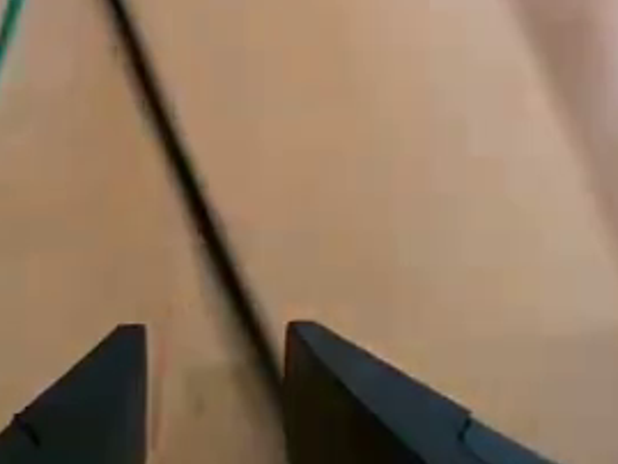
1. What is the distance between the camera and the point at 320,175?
15 cm
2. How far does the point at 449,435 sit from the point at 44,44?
12 cm
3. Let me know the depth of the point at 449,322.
14 cm
